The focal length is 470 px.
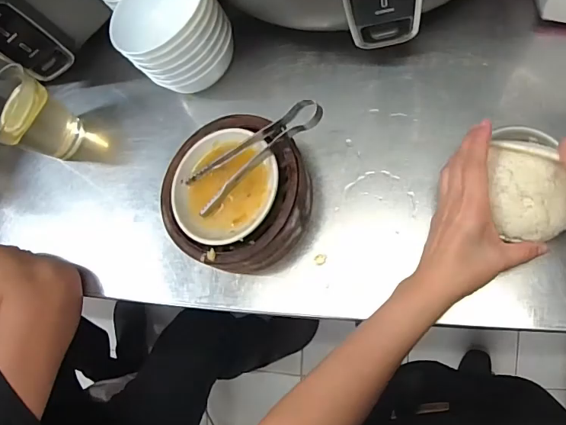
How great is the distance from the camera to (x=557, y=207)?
343 millimetres

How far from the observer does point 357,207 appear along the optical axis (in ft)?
1.51

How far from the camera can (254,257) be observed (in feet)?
1.40

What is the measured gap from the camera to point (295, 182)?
1.392 feet

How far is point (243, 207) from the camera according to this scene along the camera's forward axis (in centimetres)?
44.8

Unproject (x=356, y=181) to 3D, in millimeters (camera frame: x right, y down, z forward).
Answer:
(73, -31, 466)

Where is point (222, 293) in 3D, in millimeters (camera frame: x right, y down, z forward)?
(-65, 80, 482)

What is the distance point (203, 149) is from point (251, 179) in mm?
64

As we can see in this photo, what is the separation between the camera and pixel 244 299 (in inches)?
18.65

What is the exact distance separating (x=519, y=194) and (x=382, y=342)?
0.540 feet

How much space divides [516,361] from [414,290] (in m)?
0.94

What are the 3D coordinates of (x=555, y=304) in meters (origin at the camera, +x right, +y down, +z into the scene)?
(0.357, 0.119, 0.534)

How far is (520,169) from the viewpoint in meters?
0.35

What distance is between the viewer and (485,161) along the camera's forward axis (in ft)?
1.17

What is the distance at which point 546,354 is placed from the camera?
104.5 cm
